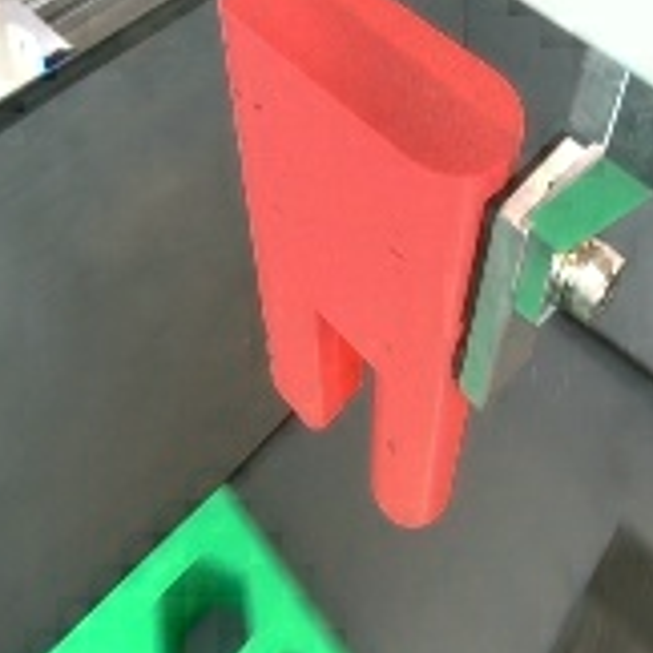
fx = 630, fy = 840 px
Input: Say which is nearer to the lens: the surface at (457,207) or the surface at (10,521). Tell me briefly.
Output: Closer: the surface at (457,207)
Input: depth from camera for the surface at (397,598)
Report lengths in millimetres. Roughly is fine. Tell me briefly.
Output: I'd say 385 millimeters.
Input: What's the camera depth reading for the surface at (78,594) (millimetres)? Roughly is fine. Tell me briefly.
Output: Its depth is about 371 millimeters.
